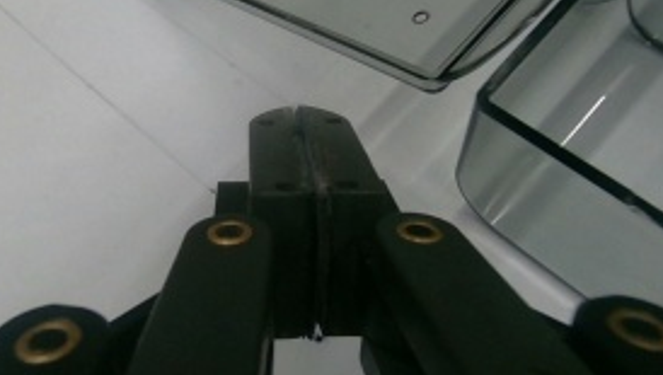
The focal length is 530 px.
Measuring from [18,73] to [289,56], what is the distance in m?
0.08

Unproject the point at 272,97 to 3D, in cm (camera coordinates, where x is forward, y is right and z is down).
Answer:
(13.8, -1.6, -2.4)

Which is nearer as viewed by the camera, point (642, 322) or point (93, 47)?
point (642, 322)

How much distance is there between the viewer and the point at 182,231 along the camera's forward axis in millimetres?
126

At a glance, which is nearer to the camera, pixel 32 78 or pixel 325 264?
pixel 325 264

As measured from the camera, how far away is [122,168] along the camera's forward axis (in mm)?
133

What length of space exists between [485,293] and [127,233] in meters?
0.09

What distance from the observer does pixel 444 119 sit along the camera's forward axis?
0.433ft

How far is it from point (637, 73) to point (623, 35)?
1.1 centimetres

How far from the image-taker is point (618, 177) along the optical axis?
0.12 meters

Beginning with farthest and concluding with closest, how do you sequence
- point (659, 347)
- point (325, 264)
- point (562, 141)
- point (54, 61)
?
point (54, 61) > point (562, 141) > point (325, 264) > point (659, 347)

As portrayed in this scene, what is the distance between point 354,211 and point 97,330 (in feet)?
0.14

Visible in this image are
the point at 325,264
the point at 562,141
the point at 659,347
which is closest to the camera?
the point at 659,347

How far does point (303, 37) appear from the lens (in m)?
0.14

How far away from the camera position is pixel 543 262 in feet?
0.38

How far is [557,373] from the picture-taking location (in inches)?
2.23

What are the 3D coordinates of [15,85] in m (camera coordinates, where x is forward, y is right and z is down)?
(0.145, -0.094, -0.030)

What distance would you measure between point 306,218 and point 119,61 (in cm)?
9.1

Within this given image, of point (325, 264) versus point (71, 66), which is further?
point (71, 66)

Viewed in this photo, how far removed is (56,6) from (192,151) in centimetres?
7.2

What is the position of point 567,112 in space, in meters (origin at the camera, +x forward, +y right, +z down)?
(0.129, 0.054, -0.017)

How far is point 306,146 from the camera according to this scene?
4.08 inches

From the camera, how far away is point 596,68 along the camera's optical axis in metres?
0.13
